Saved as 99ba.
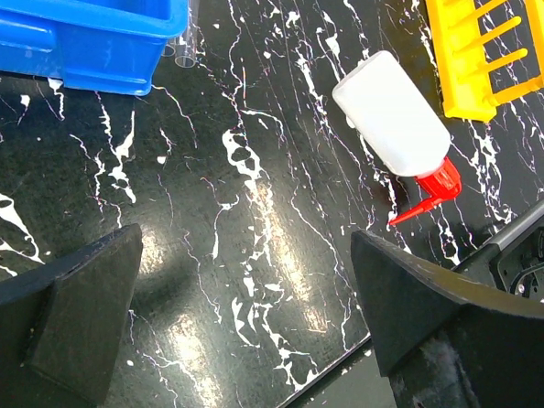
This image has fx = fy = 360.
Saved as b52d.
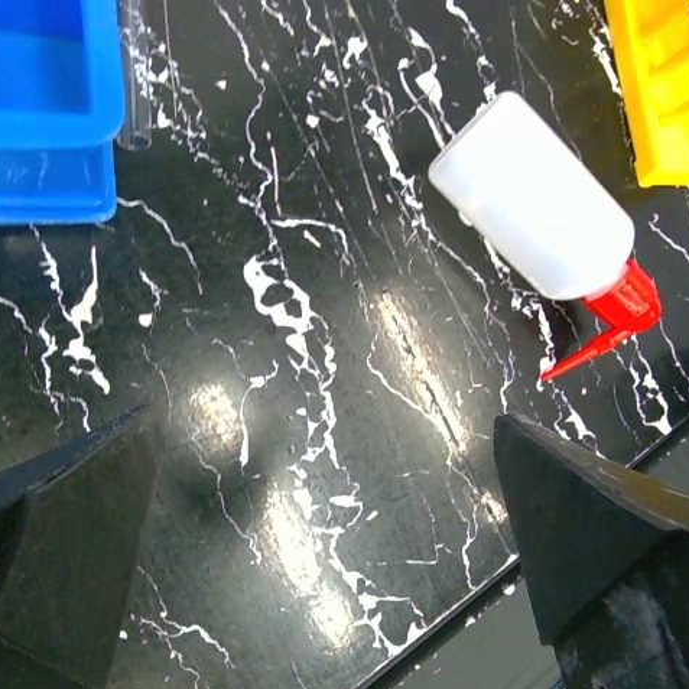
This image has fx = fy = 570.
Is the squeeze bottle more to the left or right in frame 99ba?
right
